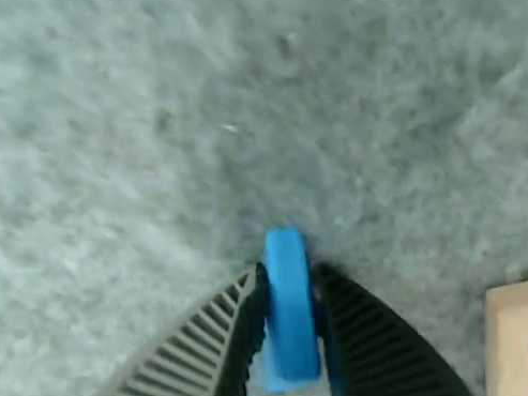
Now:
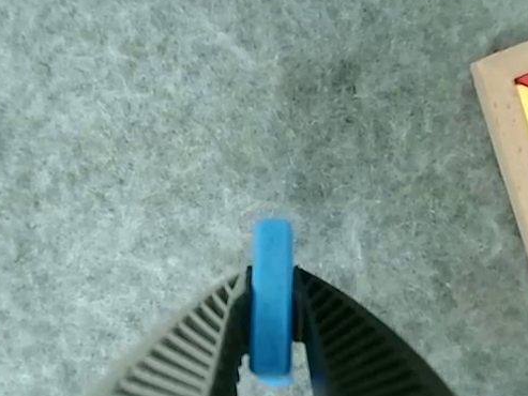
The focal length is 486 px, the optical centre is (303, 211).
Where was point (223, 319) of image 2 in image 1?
on the gripper
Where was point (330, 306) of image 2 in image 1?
on the gripper
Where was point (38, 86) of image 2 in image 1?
out of view
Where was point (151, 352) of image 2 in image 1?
on the gripper
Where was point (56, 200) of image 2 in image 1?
out of view
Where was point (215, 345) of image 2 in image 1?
on the gripper
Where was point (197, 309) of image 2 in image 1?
on the gripper
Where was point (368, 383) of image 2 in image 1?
on the gripper
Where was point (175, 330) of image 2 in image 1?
on the gripper
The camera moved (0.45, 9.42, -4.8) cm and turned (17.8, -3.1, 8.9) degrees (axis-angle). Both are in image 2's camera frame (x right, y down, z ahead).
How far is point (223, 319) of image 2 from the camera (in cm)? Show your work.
Match in image 1: it moves with the camera, so can't triangulate
Estimated depth: about 10.8 cm
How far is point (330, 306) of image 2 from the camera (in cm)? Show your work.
Match in image 1: it moves with the camera, so can't triangulate
Estimated depth: about 11.5 cm
